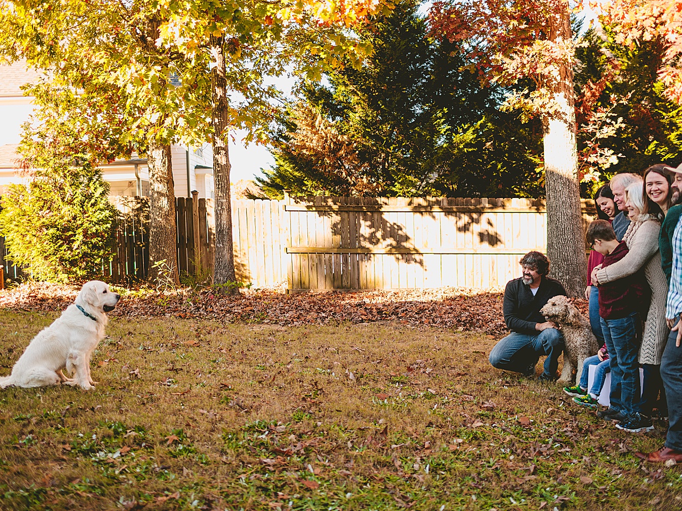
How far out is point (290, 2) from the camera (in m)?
8.91

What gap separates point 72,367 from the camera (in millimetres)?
5005

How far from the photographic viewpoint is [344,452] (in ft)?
12.7

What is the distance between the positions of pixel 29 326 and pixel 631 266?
7.79 meters

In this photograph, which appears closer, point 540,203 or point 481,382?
point 481,382

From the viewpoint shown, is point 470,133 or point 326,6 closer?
point 326,6

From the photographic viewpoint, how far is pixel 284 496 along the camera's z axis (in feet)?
10.6

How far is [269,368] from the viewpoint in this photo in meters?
5.99

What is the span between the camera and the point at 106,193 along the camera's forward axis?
11362 mm

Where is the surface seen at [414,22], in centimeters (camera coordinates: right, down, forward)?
(176, -558, 1314)

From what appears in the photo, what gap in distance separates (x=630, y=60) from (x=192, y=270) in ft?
36.0

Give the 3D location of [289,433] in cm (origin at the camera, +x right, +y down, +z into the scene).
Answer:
(-38, 133, 414)

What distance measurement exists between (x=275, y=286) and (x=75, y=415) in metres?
8.11

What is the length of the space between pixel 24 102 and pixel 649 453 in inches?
930

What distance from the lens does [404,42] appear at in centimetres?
1297

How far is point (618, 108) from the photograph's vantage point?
12.1 m

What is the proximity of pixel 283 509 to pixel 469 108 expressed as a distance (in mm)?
12205

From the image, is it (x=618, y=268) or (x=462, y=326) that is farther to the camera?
(x=462, y=326)

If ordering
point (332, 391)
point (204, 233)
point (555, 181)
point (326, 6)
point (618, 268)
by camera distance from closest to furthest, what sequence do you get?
1. point (618, 268)
2. point (332, 391)
3. point (326, 6)
4. point (555, 181)
5. point (204, 233)

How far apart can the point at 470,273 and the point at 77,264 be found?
26.8 feet

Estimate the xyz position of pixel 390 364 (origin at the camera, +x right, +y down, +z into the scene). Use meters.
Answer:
(0.57, 1.24, 6.23)

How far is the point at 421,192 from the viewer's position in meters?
13.6

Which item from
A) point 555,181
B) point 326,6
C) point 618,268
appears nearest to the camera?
point 618,268
